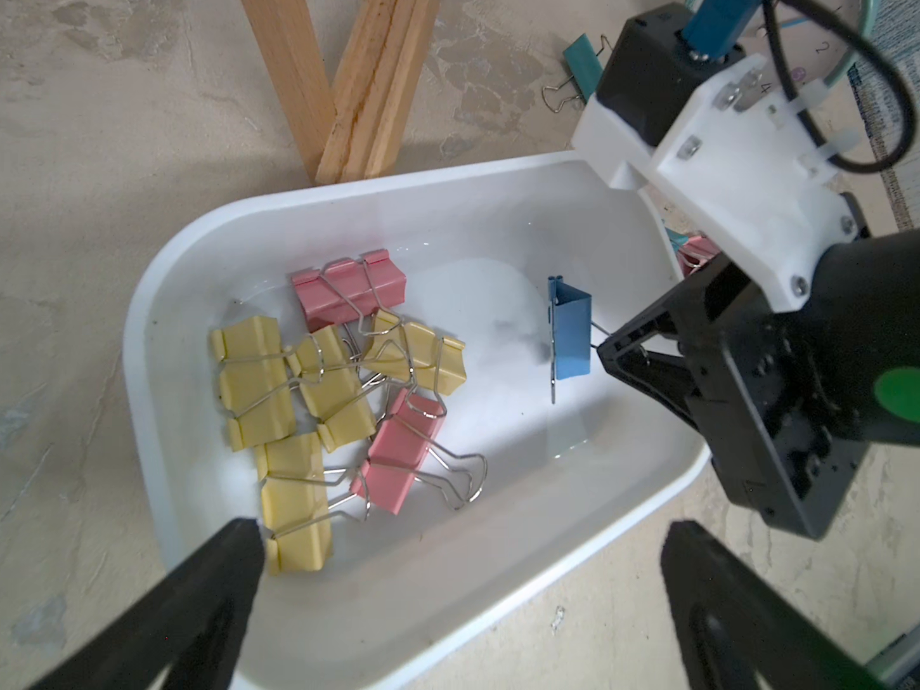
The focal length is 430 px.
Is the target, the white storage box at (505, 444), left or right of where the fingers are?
Right.
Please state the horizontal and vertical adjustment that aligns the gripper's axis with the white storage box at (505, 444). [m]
0.020 m right; 0.086 m down.
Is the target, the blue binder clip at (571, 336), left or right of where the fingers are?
Right.
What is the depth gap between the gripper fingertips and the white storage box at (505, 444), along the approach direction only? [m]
0.114 m.
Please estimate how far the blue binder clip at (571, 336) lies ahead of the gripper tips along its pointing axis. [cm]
14.9 cm.
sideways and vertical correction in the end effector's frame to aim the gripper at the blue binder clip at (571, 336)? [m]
0.060 m right; 0.042 m down.
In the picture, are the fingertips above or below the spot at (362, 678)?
Above.
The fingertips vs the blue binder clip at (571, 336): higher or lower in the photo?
Lower.
